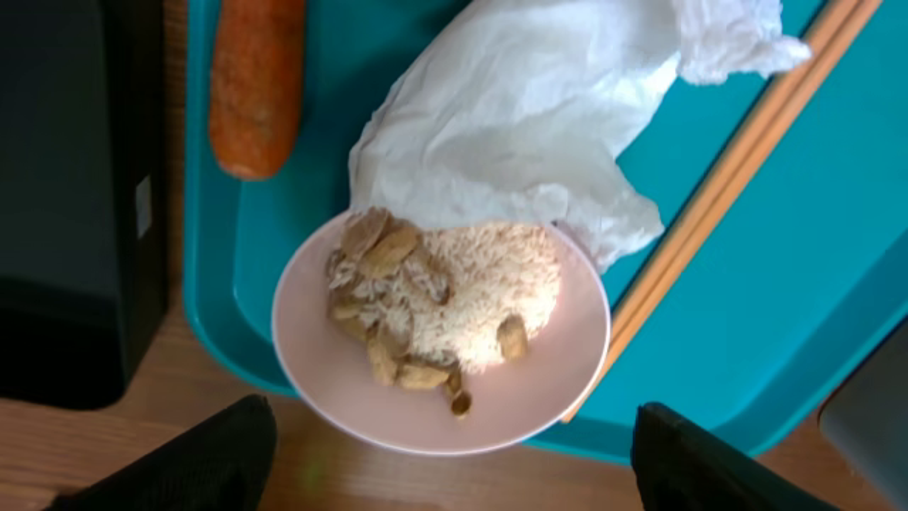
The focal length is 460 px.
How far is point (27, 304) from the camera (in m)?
0.215
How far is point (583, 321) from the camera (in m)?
0.175
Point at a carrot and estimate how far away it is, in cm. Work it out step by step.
Location: (257, 68)
Endpoints: (210, 87), (301, 91)
Apparent size = √((301 - 210)² + (91 - 87)²) = 91 px
Physical size ≈ 2.7 cm
Depth = focal length · physical size / apparent size = 460 · 2.7 / 91 = 13.6 cm
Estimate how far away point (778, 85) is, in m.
0.161
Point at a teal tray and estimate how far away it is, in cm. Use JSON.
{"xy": [786, 300], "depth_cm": 21.2}
